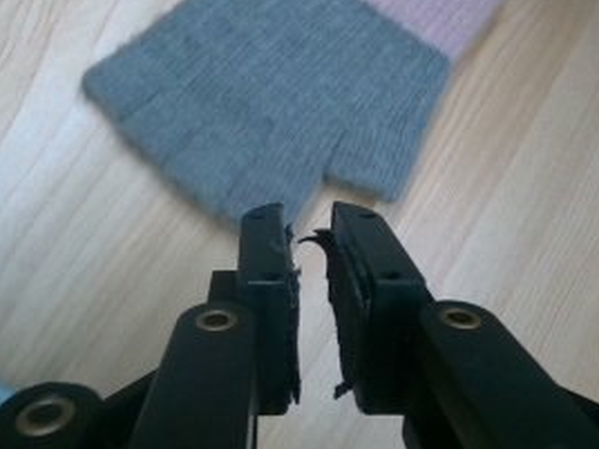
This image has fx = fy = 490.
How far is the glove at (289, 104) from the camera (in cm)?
18.3
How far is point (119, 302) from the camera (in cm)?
16.0
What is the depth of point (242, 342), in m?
0.07
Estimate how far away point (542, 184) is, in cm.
20.1
